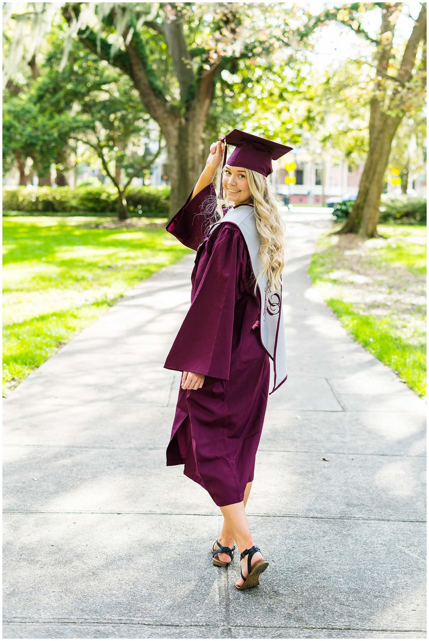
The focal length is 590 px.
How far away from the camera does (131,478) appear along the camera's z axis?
352 cm

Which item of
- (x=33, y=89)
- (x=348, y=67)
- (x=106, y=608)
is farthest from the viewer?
(x=33, y=89)

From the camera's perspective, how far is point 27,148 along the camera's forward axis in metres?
22.1

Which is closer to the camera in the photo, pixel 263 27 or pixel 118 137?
pixel 263 27

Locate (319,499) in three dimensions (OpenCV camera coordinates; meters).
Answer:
(0.60, 1.02, 3.34)

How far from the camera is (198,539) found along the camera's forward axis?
2.92 metres

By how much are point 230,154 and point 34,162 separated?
24.3 meters

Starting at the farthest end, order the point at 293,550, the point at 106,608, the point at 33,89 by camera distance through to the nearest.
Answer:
the point at 33,89 → the point at 293,550 → the point at 106,608

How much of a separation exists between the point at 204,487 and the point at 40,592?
2.68ft

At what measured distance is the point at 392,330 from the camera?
7242mm

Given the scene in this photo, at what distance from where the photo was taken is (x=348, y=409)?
15.6 ft

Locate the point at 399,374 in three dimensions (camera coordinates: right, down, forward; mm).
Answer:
(1794, 525, 5688)

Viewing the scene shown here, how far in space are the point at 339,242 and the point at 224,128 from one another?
24.7 feet

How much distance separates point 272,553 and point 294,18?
508 inches

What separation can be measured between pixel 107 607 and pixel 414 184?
6659 cm

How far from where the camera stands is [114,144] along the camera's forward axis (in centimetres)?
2442

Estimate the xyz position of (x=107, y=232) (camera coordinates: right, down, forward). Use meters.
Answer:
(-3.42, -2.81, 18.84)

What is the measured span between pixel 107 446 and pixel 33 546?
1193 mm

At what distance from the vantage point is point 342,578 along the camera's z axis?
2635 millimetres

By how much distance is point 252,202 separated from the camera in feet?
8.63

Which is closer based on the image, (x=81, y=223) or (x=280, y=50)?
(x=280, y=50)

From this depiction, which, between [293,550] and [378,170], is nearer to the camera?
[293,550]

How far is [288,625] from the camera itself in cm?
232
